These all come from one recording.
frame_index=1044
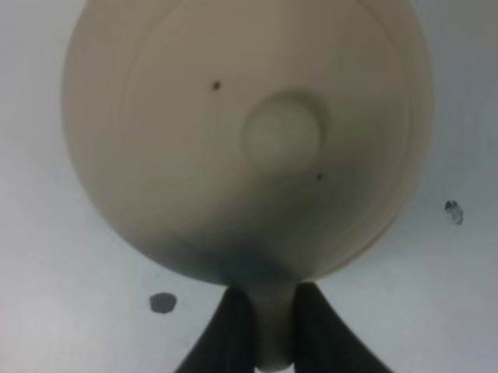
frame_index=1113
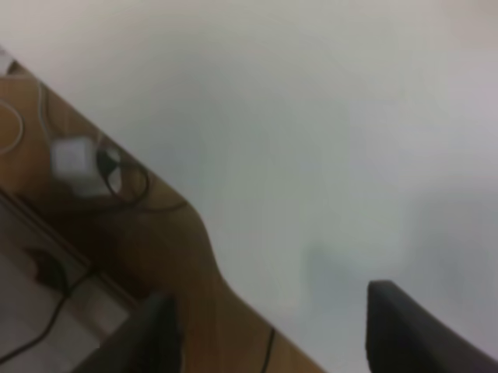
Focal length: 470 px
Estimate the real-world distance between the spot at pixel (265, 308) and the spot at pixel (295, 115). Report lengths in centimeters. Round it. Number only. 12
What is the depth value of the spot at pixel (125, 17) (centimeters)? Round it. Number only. 31
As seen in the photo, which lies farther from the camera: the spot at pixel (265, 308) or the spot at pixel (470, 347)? spot at pixel (265, 308)
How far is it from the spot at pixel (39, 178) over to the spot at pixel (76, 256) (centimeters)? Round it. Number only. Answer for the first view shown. 3
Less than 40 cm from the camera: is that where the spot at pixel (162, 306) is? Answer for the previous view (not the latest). yes
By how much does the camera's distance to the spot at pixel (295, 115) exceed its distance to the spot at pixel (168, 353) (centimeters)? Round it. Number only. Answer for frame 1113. 19
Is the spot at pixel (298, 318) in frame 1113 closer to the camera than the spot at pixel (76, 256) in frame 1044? no
